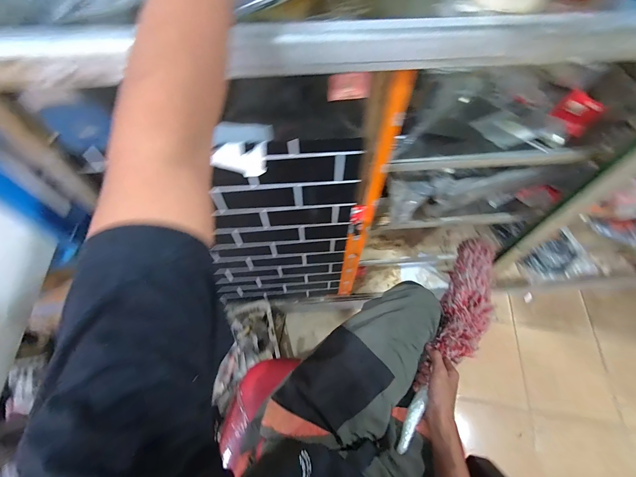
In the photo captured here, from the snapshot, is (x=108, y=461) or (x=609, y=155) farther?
(x=609, y=155)

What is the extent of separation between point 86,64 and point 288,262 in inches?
22.26

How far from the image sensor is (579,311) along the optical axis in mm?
1105

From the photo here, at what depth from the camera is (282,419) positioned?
18.90 inches

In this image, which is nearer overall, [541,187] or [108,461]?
[108,461]

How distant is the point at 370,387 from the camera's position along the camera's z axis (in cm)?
47.9

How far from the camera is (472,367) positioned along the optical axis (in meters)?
1.029

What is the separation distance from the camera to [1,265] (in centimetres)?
43.0

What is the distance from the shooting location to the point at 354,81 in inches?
14.09

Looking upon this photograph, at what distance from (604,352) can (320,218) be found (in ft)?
4.021

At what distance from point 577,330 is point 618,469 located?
0.432 meters

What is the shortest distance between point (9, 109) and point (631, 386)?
1780 mm

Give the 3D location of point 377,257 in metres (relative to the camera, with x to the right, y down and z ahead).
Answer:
(0.249, 0.078, 1.182)

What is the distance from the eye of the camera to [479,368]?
1.021 metres

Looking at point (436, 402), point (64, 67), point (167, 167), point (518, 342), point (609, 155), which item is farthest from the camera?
point (518, 342)

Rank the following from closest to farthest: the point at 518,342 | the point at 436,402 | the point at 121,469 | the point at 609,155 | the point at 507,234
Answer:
the point at 121,469, the point at 436,402, the point at 609,155, the point at 507,234, the point at 518,342

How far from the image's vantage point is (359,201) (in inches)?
22.42

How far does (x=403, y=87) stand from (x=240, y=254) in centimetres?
53.7

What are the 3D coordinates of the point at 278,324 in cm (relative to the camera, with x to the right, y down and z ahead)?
(-15.5, 33.3, 108.9)

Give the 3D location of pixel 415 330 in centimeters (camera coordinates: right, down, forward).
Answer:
(18.0, 17.2, 52.3)

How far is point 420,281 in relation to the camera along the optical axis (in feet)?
3.615

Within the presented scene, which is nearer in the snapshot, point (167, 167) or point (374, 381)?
point (167, 167)

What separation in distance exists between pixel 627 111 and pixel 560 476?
3.253 feet
